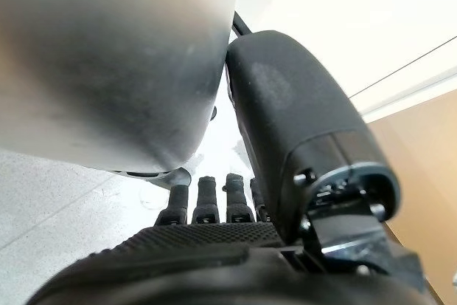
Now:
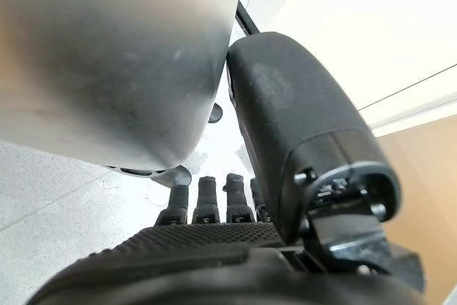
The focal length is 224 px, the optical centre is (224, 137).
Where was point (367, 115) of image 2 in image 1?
[362, 100]
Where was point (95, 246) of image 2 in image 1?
hidden
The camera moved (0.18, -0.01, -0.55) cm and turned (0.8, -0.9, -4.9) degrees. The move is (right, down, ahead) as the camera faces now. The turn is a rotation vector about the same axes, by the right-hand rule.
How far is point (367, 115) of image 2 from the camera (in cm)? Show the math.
In image 1: (362, 100)
Lens distortion: small
Corrected for the turn = (362, 100) rotated by (-0.8, 0.9, 4.9) degrees = (369, 115)
Parallax in x = 369 − 367 = 2 px, too small to triangulate
Depth by eye ≈ 58.2 cm
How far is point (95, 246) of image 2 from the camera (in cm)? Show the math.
In image 1: hidden, so can't triangulate
Depth by eye ≈ 61.9 cm
